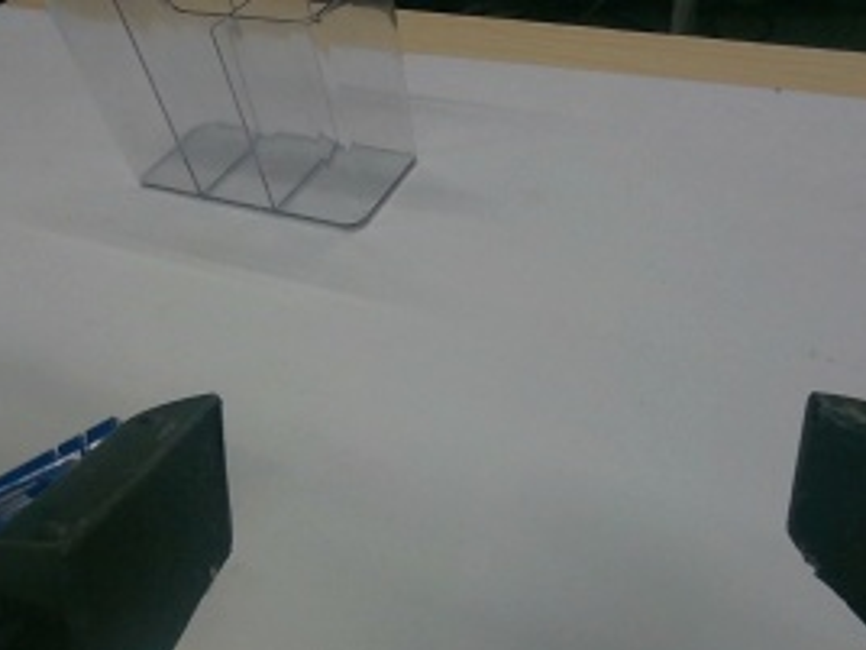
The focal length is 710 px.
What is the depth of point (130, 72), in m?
0.280
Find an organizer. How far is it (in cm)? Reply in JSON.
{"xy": [247, 88], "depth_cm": 26.0}
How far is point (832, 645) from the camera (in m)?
0.172
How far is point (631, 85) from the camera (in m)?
0.348
